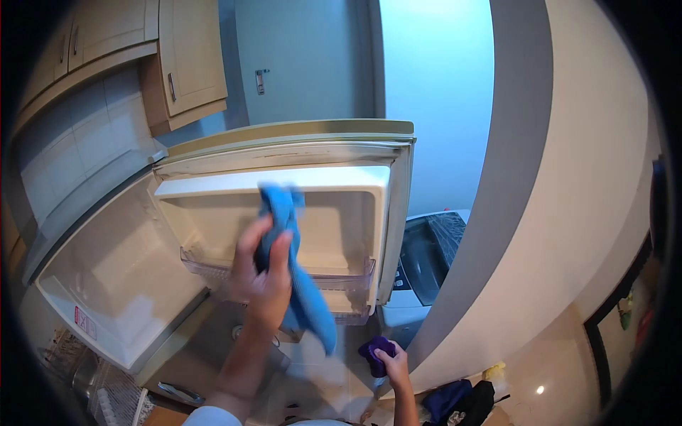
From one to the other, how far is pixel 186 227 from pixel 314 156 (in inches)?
13.56

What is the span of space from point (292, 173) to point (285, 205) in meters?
0.118

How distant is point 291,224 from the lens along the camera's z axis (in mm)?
216

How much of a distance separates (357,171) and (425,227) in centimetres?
70.9

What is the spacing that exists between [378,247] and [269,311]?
19.4 cm

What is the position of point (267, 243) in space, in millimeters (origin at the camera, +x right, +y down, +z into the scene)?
(-66, 33, 207)

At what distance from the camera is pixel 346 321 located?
475 mm

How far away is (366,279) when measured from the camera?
362 millimetres

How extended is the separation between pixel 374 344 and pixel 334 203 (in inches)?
13.78

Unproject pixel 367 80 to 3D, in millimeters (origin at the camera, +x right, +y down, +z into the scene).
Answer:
(178, -695, 1020)

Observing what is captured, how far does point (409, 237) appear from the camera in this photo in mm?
882

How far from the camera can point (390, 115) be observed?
2.682ft

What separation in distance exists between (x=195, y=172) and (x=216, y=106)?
57.1cm

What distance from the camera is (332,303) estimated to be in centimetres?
51.7

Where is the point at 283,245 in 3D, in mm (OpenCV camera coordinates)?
(-50, 35, 207)

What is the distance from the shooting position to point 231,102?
1035 mm

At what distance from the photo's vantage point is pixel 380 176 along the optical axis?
11.48 inches

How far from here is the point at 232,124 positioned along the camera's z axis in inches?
43.34
